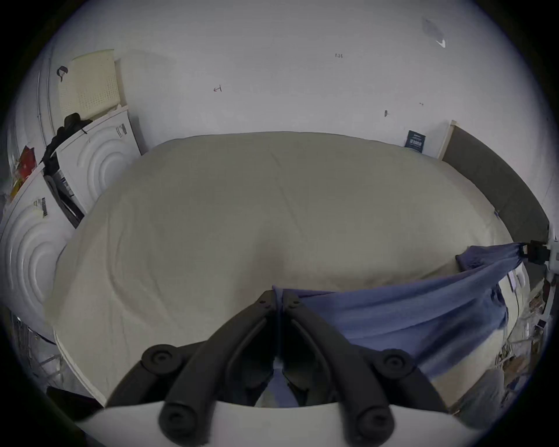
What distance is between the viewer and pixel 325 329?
66 mm

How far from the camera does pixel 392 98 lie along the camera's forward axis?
2.066ft

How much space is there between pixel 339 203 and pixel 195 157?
560 mm

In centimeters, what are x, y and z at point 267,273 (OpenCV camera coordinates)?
(-2.0, 7.8, 25.0)

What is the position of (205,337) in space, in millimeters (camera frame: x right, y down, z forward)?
(-103, 157, 179)

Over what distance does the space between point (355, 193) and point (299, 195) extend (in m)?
0.150

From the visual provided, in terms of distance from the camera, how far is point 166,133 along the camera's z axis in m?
0.809

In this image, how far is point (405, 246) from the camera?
0.913 feet

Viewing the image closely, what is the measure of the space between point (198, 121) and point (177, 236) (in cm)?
85.4

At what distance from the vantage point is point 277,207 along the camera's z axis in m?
0.351

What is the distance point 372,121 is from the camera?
2.506ft

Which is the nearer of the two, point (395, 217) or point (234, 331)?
point (234, 331)

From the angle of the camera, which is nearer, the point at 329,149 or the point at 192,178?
the point at 192,178

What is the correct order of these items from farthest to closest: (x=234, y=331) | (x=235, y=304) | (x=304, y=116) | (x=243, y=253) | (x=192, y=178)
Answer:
1. (x=304, y=116)
2. (x=192, y=178)
3. (x=243, y=253)
4. (x=235, y=304)
5. (x=234, y=331)

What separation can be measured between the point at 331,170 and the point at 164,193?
1.664ft

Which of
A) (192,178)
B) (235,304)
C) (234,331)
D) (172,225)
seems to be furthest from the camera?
(192,178)

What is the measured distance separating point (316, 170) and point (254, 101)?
0.621 metres

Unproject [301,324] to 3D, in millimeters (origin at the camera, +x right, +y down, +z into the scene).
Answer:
(11, 50, 72)

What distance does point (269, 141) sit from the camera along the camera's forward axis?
2.138 ft

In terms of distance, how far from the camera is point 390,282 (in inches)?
9.02

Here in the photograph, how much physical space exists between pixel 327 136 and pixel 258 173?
0.511 meters

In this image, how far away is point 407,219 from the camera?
1.085 ft
